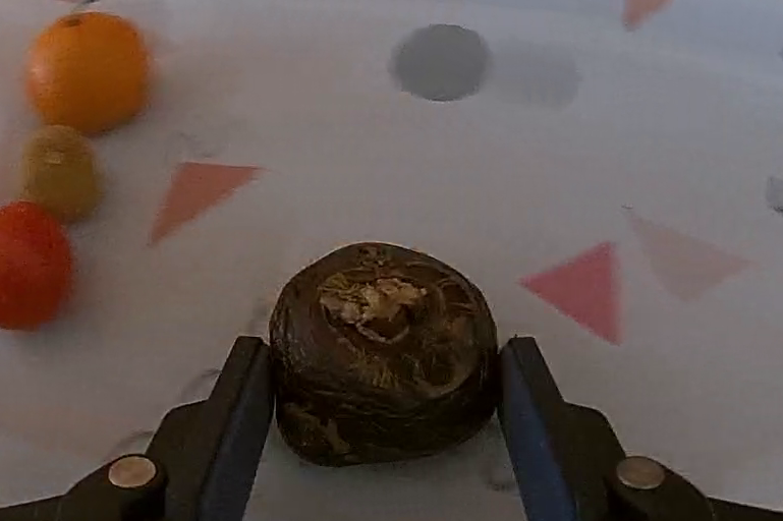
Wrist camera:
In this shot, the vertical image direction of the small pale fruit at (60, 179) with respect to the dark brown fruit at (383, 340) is up.
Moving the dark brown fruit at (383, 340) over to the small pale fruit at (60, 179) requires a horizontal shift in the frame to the left.
